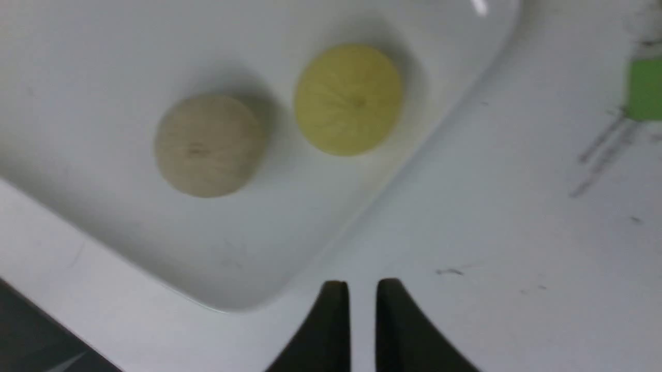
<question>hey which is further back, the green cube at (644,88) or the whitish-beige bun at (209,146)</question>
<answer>Farther: the green cube</answer>
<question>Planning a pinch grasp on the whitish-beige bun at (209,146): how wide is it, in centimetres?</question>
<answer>Just about 5.2 cm.</answer>
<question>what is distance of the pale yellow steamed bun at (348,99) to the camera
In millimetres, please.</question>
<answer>Roughly 220 mm from the viewpoint.</answer>
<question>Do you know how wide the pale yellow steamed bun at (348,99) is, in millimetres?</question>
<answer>54 mm or so.</answer>
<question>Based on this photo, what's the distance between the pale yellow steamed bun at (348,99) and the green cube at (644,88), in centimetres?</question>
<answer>Roughly 16.7 cm in a straight line.</answer>
